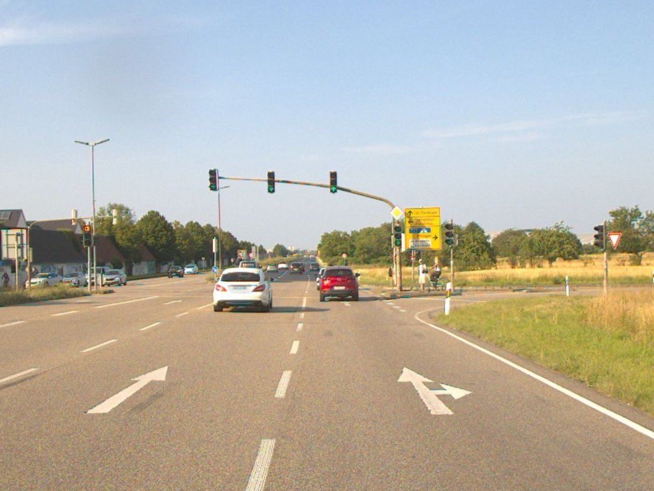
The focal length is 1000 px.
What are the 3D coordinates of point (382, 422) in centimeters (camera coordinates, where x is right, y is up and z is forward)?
(54, -164, 968)

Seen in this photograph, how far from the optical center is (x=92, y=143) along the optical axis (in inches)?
2259

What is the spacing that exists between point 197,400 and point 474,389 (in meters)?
3.48

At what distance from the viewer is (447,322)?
26.1m

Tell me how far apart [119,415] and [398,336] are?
462 inches

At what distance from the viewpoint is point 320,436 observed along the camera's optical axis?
29.2 feet

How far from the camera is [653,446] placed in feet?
27.6

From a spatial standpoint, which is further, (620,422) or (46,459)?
(620,422)

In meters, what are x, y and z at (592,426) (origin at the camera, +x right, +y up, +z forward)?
(2.50, -1.63, 9.45)

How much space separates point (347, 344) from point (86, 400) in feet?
27.7

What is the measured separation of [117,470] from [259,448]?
4.20ft

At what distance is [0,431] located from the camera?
9058 mm

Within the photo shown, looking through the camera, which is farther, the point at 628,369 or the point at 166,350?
the point at 166,350

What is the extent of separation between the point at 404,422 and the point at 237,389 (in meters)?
3.13

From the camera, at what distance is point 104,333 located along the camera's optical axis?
22.1 m

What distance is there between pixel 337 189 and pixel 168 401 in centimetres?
4461

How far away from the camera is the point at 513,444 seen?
8525 mm

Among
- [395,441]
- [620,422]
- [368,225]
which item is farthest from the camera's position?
[368,225]

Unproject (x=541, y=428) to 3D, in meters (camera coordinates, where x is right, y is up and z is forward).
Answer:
(2.00, -1.63, 9.35)

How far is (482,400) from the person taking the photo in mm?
11417

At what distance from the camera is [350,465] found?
300 inches

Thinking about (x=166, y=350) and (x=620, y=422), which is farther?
(x=166, y=350)

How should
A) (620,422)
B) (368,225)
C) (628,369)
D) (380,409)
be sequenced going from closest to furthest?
1. (620,422)
2. (380,409)
3. (628,369)
4. (368,225)
